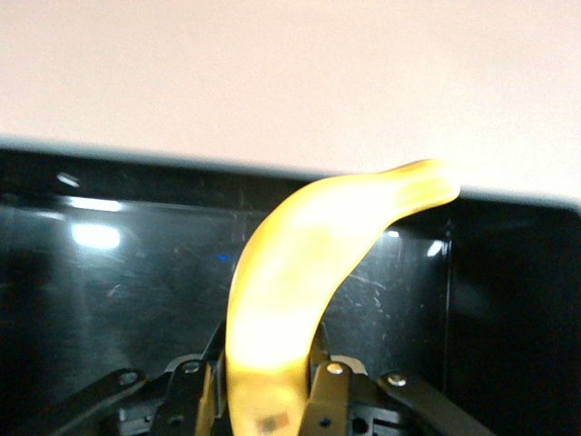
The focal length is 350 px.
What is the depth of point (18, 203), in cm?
21.7
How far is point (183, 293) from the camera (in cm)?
23.0
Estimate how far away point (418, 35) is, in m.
0.27
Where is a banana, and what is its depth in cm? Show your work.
Location: (310, 244)
Edge pixels: (229, 402), (384, 172)
Span in the image = sqrt((384 - 229)^2 + (402 - 172)^2) = 277 px
Real span: about 10.0 cm
Distance = focal length * real span / span in the image = 350 * 10.0 / 277 = 12.6 cm
